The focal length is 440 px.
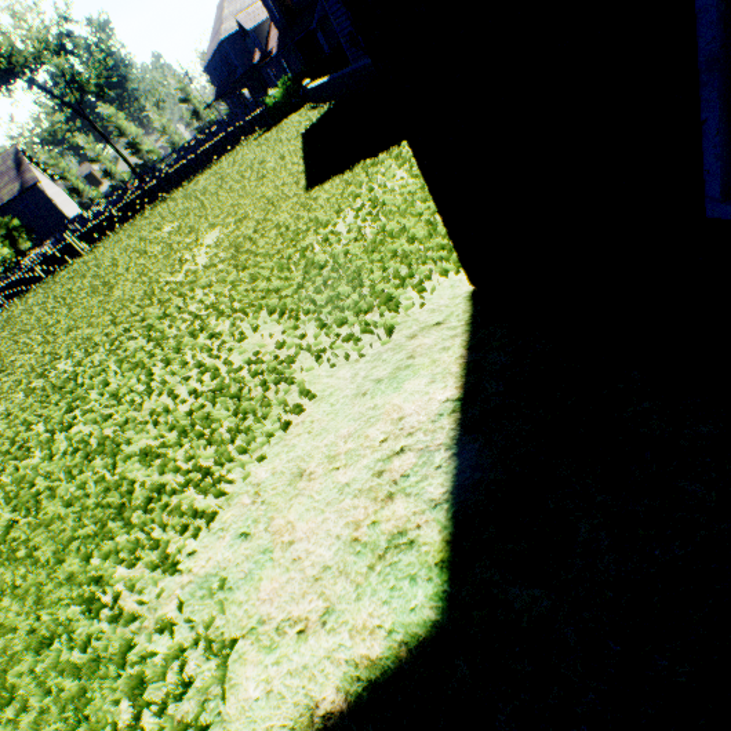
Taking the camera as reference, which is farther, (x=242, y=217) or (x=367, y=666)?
(x=242, y=217)

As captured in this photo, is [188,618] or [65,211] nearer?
[188,618]

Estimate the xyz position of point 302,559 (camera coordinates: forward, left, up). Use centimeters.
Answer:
(254, 36, -111)

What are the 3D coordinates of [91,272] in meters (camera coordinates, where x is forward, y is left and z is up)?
(16.55, 9.99, 3.40)

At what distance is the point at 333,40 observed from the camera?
28312 mm

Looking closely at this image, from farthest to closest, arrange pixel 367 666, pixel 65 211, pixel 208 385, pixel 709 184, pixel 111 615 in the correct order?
pixel 65 211, pixel 208 385, pixel 111 615, pixel 367 666, pixel 709 184

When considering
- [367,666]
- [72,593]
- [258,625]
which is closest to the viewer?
[367,666]

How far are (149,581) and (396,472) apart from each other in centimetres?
182

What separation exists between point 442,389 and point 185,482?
2.19 m

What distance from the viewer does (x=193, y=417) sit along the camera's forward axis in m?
4.49

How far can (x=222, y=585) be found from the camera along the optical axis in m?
2.68

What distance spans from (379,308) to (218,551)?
2411 mm

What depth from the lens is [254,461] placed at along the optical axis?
3404mm

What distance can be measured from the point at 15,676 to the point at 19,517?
2.31 metres

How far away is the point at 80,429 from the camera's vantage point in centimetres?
562

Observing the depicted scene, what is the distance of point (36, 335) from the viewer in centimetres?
1300

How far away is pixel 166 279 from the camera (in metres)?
9.81

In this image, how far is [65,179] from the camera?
68.7m

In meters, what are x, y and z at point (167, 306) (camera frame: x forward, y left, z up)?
(7.82, 3.43, 1.01)

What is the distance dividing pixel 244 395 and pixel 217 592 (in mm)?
1863

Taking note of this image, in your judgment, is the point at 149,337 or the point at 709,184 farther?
the point at 149,337

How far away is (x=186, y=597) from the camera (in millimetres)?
2781

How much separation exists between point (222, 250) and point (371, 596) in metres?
8.07
